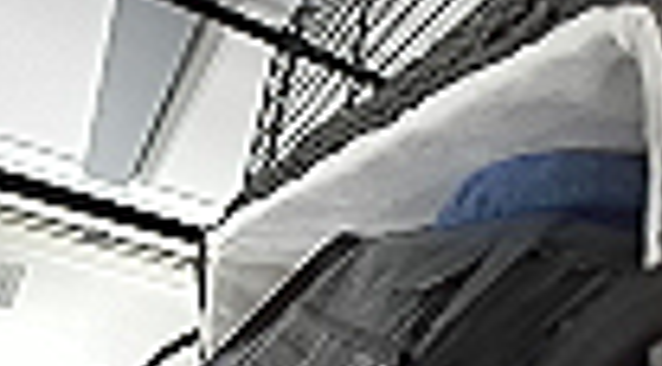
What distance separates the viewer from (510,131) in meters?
0.194

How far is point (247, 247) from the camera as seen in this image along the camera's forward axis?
0.393 meters

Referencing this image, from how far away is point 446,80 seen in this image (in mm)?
187

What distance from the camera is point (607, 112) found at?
167mm

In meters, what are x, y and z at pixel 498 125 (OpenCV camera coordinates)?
(0.058, -0.020, 0.192)

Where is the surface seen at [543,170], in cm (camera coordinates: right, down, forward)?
(7.6, -0.5, 19.8)

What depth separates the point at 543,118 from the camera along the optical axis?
180 millimetres

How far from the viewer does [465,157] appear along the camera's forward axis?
0.221 metres

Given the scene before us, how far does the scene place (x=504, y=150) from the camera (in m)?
0.210

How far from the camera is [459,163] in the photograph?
8.95 inches

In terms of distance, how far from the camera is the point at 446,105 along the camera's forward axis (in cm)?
19.2
